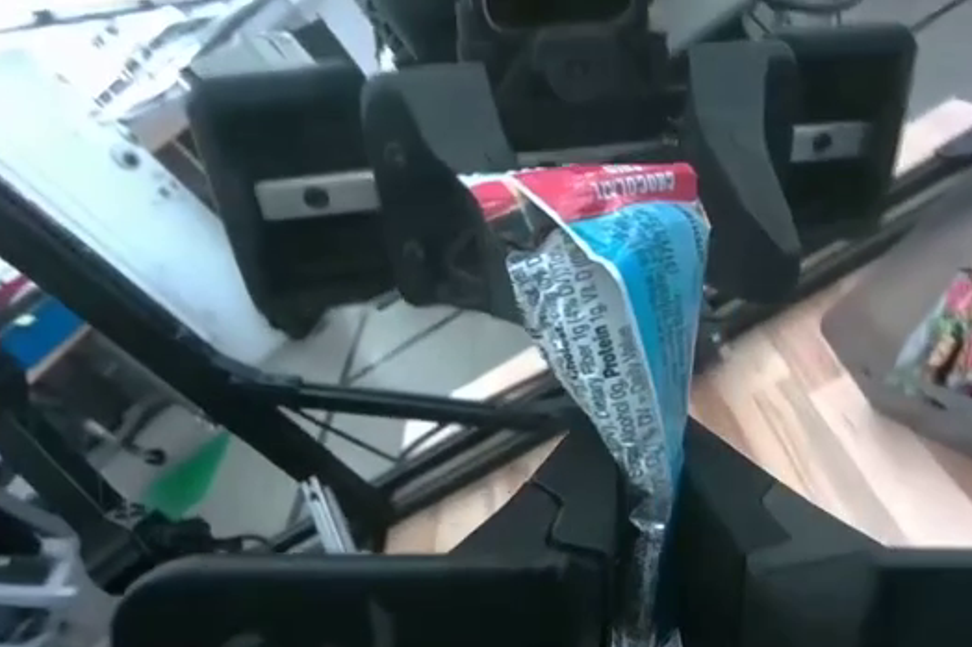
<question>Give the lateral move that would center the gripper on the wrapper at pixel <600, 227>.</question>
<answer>Left: 6 mm.</answer>
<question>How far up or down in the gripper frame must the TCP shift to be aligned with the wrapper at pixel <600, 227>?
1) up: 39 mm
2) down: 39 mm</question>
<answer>1)</answer>
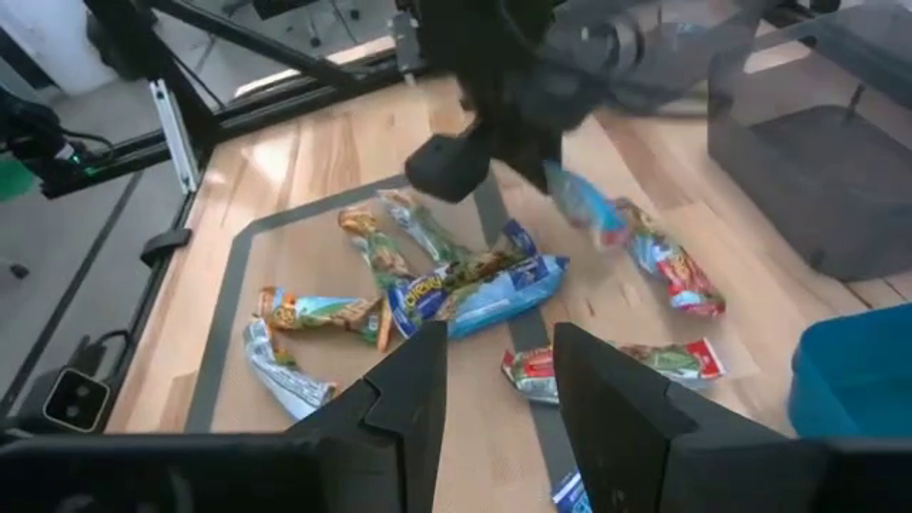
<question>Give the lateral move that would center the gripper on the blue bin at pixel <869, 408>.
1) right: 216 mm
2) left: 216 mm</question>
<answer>1)</answer>
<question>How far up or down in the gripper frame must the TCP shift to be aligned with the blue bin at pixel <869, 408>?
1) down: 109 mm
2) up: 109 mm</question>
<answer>1)</answer>
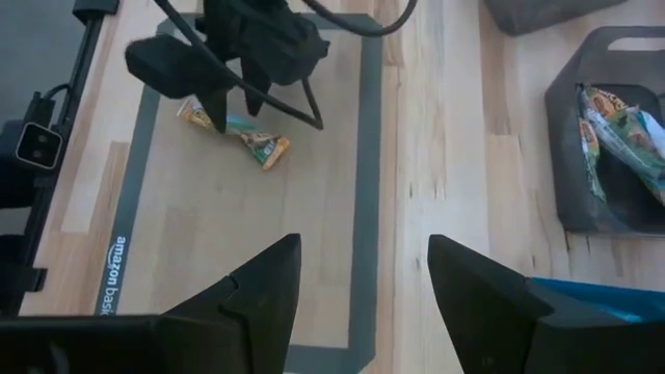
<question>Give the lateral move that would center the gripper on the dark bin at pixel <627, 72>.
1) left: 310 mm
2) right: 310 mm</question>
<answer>2)</answer>
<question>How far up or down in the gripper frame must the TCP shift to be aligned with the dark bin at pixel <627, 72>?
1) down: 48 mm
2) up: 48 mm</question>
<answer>2)</answer>
